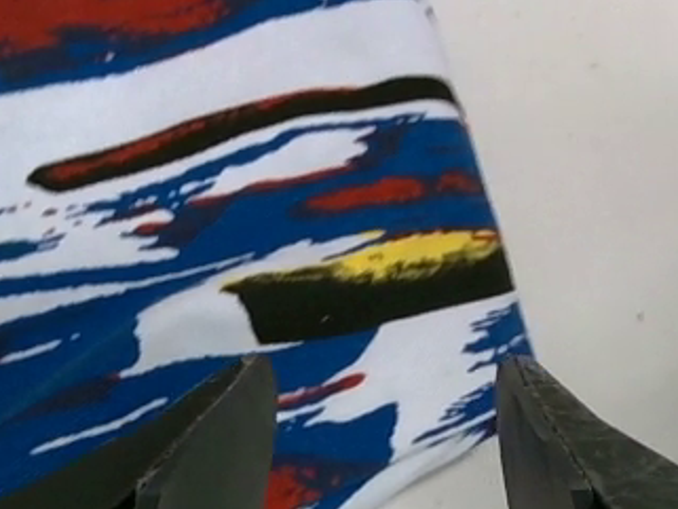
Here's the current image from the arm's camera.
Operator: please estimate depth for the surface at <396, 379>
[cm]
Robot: approx. 24.8 centimetres
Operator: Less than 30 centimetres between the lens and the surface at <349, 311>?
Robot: yes
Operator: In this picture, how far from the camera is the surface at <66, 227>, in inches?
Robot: approx. 9.0 inches
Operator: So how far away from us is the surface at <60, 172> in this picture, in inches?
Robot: approx. 9.2 inches
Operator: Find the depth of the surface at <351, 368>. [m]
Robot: approx. 0.243 metres
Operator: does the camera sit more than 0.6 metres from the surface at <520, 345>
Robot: no
